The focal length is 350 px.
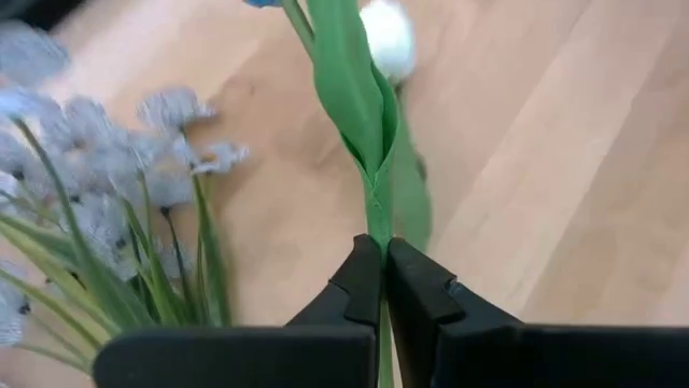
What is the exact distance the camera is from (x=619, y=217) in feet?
0.53

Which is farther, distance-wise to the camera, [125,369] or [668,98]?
[668,98]

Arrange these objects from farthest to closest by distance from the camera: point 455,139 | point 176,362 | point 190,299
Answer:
point 455,139 → point 190,299 → point 176,362

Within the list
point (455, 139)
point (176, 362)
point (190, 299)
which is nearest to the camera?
point (176, 362)

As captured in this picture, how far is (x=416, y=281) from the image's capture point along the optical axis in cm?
7.5

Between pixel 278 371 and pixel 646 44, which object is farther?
pixel 646 44

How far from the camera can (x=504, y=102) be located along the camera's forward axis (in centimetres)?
18.2

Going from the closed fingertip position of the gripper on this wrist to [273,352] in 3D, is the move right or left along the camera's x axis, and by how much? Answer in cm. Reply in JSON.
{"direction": "left", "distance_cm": 1.8}

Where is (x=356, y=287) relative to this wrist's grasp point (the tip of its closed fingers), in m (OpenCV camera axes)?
(-0.008, 0.000, -0.037)

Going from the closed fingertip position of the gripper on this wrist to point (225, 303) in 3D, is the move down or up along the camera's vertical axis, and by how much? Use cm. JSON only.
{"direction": "down", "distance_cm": 2.8}

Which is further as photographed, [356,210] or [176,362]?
[356,210]

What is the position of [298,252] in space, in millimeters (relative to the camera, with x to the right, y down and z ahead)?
(-23, 26, 163)

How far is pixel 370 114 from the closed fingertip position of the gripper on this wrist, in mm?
44

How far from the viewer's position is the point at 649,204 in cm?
16.3

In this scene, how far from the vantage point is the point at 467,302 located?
2.58 inches

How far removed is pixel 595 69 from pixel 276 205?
0.605 ft

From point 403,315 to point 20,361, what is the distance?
6.91 inches

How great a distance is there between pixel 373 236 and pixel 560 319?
10.5cm

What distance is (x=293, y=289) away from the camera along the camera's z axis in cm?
15.9

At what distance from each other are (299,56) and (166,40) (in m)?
0.08

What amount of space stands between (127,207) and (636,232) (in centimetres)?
22.4

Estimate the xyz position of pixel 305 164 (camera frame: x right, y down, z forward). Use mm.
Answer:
(-21, -17, 176)

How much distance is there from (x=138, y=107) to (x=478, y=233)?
0.617 ft

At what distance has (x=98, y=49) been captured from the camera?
0.20 meters

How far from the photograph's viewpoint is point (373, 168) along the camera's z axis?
10.3cm

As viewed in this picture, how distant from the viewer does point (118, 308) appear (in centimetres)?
13.3

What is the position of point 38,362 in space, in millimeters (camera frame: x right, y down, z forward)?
(-135, 72, 151)
